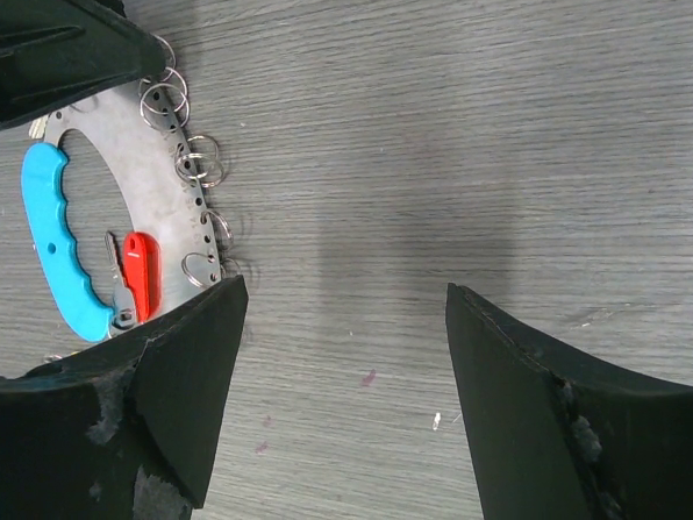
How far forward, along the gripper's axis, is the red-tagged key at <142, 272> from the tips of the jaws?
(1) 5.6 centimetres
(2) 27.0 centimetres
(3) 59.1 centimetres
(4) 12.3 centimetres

1

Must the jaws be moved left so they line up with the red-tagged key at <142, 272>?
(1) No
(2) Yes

2

